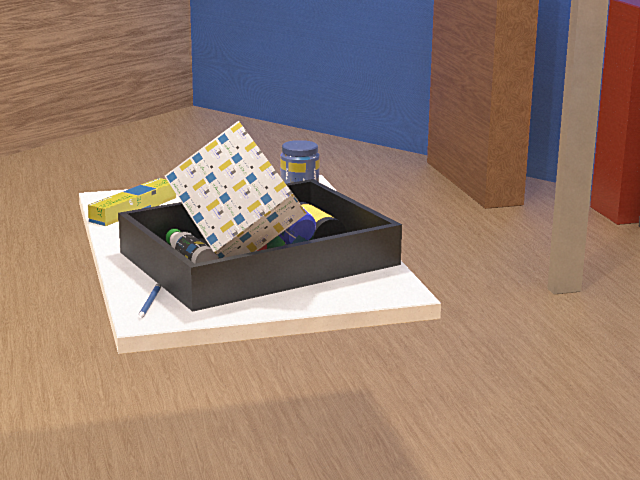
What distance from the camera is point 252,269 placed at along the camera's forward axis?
1.87 metres

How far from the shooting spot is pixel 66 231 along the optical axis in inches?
161.07

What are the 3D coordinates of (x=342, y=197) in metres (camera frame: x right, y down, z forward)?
(0.041, -0.078, 2.142)

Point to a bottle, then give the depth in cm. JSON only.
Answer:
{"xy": [190, 246], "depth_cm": 199.0}

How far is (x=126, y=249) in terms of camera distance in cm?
204.6

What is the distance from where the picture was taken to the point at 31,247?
3941mm

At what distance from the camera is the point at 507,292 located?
3.61m

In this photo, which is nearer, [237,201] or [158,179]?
[237,201]

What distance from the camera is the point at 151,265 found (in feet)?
6.42

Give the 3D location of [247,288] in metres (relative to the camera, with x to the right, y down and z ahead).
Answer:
(-0.117, 0.078, 1.879)

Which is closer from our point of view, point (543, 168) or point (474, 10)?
point (474, 10)

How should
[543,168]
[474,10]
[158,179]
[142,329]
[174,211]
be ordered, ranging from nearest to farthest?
1. [142,329]
2. [174,211]
3. [158,179]
4. [474,10]
5. [543,168]

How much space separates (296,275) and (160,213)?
12.29 inches

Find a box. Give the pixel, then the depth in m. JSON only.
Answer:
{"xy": [130, 201], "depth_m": 2.247}

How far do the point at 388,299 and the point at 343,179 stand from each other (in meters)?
2.82

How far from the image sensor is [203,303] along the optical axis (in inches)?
72.58

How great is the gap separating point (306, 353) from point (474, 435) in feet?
1.96

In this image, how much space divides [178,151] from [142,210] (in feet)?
9.88

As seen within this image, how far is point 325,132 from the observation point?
5.33 metres
